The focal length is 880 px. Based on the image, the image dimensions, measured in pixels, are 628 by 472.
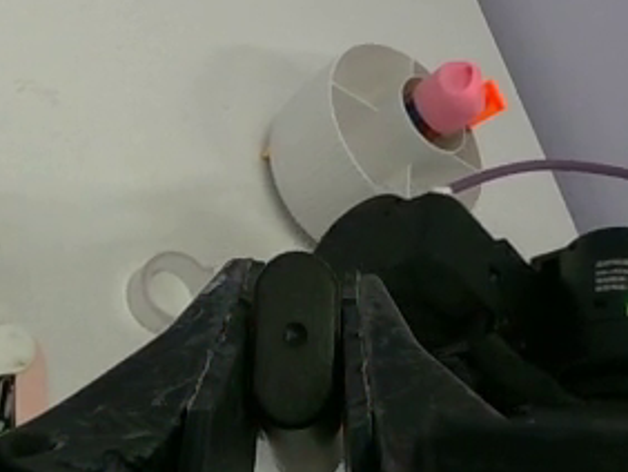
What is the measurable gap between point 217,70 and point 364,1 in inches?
8.88

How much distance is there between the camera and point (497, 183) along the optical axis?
838 mm

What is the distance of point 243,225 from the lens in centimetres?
61.7

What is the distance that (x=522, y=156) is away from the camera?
891 mm

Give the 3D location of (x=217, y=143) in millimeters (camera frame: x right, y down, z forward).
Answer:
(-69, -67, 632)

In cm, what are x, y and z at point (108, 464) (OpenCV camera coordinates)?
(-1.6, 1.8, 6.9)

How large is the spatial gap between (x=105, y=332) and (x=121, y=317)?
0.015m

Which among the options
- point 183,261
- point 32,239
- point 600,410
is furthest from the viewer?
point 183,261

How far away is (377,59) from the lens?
25.67 inches

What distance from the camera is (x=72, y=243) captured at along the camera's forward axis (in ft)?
1.730

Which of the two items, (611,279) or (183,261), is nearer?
(611,279)

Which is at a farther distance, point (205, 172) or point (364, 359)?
point (205, 172)

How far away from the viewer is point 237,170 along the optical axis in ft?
2.079

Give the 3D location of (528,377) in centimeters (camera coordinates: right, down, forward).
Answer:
(8.8, 5.7, 35.7)

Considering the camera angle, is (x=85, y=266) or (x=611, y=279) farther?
(x=85, y=266)

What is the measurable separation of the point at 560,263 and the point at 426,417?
0.312 m

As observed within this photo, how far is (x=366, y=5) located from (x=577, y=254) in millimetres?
511

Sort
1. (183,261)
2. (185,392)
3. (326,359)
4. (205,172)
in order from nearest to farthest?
(185,392), (326,359), (183,261), (205,172)

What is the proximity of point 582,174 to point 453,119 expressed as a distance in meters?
0.406

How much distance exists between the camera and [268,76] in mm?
697

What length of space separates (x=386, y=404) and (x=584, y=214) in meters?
0.898

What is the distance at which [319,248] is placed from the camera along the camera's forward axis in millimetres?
378

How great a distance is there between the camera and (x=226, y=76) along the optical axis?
667 mm
